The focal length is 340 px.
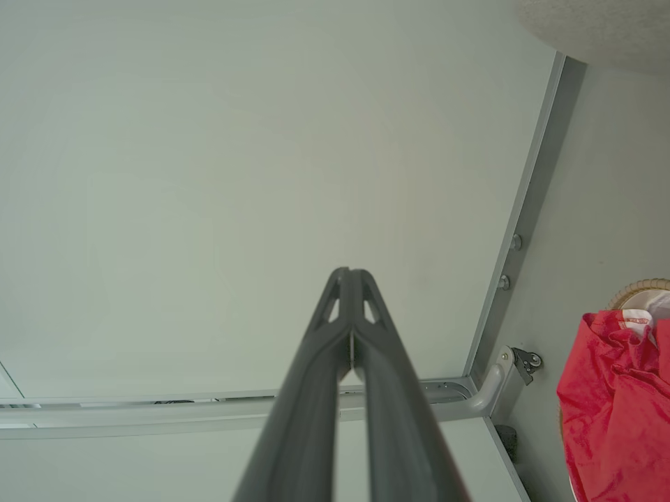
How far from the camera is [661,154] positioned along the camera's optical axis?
45.3 centimetres

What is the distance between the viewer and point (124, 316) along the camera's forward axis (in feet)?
2.457

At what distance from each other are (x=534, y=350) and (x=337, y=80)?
68.7 cm

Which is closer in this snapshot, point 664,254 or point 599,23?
point 599,23

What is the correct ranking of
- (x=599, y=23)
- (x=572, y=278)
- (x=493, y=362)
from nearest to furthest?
(x=599, y=23)
(x=572, y=278)
(x=493, y=362)

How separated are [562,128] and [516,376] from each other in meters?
0.551

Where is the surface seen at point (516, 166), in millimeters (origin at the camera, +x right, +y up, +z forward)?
(349, 162, 646)

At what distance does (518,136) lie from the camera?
0.617 meters

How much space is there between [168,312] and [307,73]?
0.567 meters

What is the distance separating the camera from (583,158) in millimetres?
592

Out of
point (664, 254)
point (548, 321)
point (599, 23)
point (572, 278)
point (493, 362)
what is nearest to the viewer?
point (599, 23)

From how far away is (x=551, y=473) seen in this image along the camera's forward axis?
2.263 feet

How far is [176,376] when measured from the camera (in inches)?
33.60

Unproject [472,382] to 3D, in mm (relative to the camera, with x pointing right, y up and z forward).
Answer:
(373, -358, 920)

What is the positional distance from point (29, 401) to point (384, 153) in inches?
41.91

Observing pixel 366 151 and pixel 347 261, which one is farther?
pixel 347 261

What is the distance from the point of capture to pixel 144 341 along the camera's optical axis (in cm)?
78.9

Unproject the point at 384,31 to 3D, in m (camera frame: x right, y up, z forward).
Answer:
(0.078, 0.341, 0.525)

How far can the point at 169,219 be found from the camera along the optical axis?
648 millimetres

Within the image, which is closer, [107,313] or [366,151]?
[366,151]

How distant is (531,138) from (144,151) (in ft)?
2.266

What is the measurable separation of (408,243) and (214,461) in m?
0.615

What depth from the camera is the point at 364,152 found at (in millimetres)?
616
